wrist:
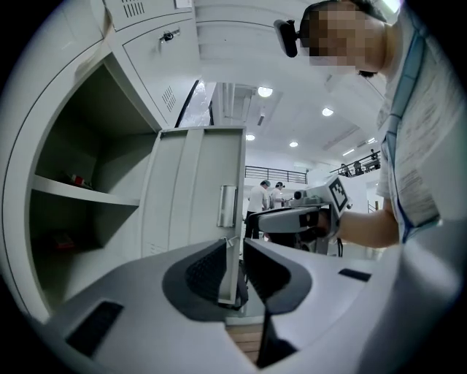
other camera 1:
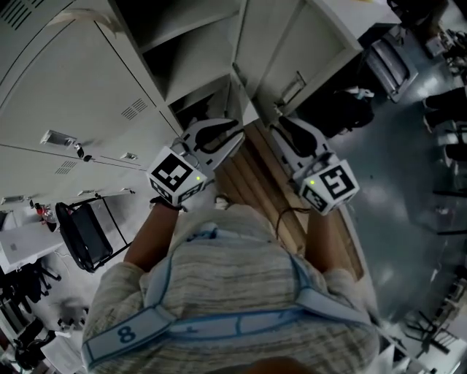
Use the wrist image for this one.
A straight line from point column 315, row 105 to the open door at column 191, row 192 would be 5.2 m long.
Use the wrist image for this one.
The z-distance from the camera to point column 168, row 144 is 0.3 m.
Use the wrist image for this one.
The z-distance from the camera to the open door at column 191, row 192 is 0.2 m.
